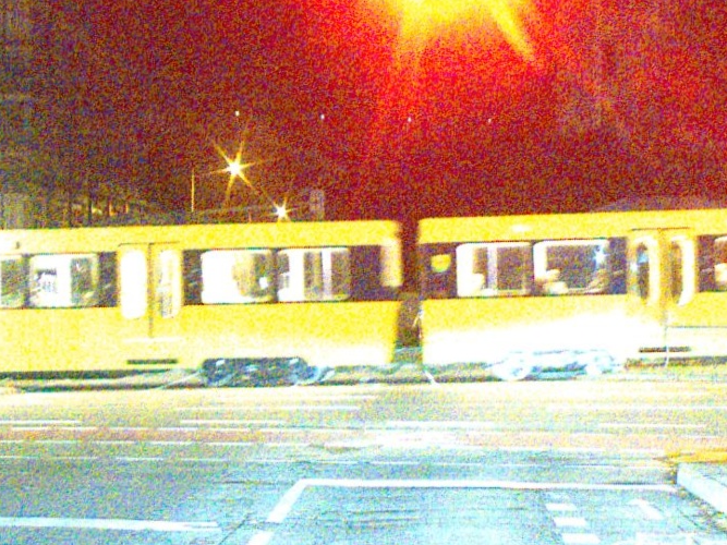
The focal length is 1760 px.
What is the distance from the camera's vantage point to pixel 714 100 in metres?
65.4

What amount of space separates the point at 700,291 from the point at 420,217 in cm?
624

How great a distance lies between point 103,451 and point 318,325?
19.3 metres

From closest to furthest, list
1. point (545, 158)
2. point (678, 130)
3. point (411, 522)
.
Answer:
point (411, 522) → point (678, 130) → point (545, 158)

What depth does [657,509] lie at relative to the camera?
13.6m

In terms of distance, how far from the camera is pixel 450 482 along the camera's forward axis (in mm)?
15857

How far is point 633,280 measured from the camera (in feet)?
123

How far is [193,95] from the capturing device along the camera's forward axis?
1718 inches

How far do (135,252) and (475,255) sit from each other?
7.54 m

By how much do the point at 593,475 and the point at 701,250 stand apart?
2141 cm

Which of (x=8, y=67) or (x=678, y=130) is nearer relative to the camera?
(x=678, y=130)

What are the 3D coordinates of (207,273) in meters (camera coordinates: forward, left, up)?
(41.28, 3.62, -0.02)

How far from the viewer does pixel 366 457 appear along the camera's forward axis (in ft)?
61.2

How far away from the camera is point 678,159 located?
74.3m

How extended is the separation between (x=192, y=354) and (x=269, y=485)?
23.7 m

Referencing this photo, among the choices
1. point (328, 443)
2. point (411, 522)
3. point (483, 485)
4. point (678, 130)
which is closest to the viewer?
point (411, 522)

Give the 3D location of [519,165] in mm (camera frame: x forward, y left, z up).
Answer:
(72474, -6415, 4226)

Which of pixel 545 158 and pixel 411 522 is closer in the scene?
pixel 411 522

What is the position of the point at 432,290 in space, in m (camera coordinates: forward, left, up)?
(38.07, -1.50, -0.37)

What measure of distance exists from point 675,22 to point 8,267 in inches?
1654

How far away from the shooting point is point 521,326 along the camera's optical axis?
1487 inches

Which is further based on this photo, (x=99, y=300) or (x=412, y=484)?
(x=99, y=300)

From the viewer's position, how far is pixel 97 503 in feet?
45.4
